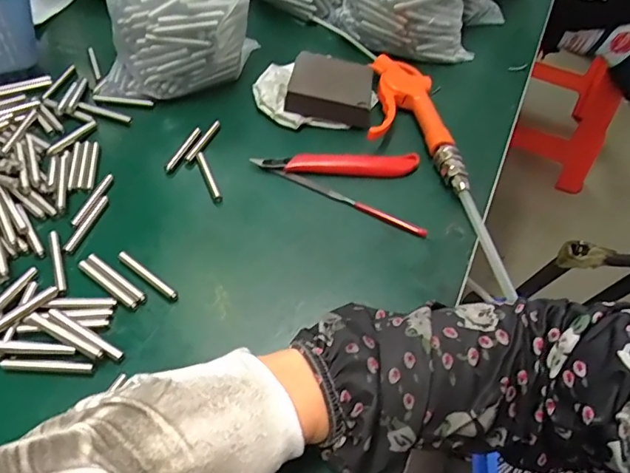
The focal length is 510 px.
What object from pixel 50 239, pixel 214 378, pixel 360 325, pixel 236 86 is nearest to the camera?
pixel 214 378

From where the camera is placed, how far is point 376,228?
0.431m

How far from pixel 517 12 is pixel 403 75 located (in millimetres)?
261

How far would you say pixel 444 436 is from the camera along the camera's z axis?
0.289m

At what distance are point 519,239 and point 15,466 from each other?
1.697 m

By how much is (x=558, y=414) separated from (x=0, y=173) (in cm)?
44.5

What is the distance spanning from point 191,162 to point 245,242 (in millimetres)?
105

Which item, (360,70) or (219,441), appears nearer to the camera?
(219,441)

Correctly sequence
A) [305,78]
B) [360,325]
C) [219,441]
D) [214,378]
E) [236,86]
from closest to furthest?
[219,441] < [214,378] < [360,325] < [305,78] < [236,86]

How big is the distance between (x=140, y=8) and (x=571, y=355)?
1.447 feet

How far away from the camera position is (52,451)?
20.9 cm

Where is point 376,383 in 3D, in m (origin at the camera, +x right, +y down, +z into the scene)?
(0.032, 0.077, 0.264)

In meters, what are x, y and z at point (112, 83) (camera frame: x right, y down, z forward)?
(-0.205, -0.154, 0.512)

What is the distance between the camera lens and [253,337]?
36.3cm

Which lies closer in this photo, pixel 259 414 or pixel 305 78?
pixel 259 414

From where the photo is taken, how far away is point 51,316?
1.113 feet

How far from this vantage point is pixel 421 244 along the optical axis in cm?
42.2

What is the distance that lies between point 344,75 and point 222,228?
0.659ft

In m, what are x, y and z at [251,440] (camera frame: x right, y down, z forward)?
(-0.030, 0.096, 0.239)

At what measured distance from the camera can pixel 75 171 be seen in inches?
17.22

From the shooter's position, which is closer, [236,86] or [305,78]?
[305,78]

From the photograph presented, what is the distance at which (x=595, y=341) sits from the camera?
0.276m

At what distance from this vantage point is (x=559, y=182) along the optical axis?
180.8 cm
